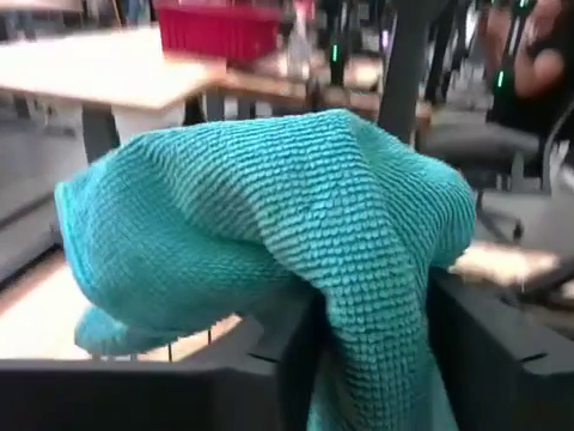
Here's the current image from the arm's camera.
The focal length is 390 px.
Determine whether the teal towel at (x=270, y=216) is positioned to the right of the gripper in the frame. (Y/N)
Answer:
N
